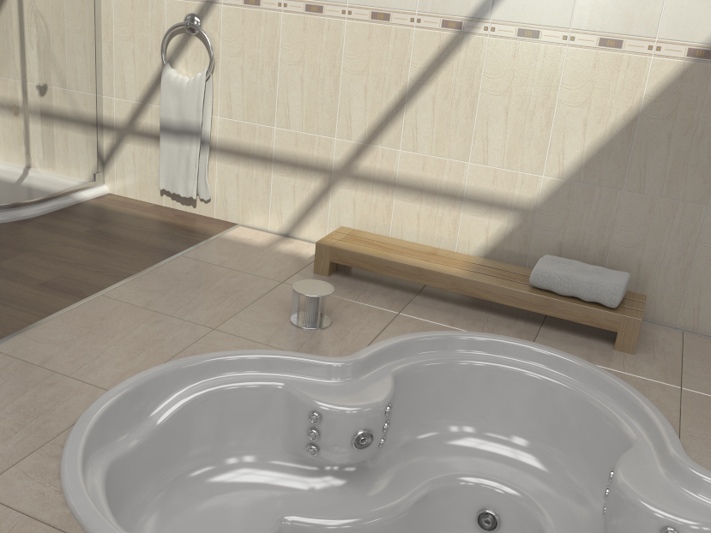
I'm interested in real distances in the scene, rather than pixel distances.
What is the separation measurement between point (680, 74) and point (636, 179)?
41 centimetres

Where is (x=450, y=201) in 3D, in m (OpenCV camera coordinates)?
(0.40, -0.27, 3.21)

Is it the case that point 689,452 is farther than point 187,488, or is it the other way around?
point 187,488

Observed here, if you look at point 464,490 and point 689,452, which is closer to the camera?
point 689,452

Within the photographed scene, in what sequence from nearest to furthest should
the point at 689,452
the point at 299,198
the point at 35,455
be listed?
the point at 35,455, the point at 689,452, the point at 299,198

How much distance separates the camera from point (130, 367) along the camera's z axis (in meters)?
2.33

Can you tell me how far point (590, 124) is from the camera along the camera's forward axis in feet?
9.51

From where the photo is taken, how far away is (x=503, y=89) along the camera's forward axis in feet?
9.79

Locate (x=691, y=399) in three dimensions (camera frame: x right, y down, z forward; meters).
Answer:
(1.08, 0.43, 2.49)

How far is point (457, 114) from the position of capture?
3.09 metres

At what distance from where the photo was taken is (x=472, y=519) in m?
2.67

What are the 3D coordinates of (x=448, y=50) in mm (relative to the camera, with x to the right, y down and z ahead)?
(370, -865, 3021)

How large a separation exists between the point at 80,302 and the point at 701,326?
2.34 metres

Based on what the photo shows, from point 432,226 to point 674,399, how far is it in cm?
121

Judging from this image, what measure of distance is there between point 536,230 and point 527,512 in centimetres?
112

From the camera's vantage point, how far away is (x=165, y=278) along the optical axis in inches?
117

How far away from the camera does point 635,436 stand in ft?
7.70

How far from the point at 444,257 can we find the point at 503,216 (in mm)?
303

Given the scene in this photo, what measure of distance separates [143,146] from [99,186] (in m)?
0.35

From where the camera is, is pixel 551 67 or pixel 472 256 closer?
pixel 551 67

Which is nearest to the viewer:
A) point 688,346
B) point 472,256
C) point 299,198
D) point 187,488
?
point 187,488

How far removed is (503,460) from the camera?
2732 millimetres

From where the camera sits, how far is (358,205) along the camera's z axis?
338 cm
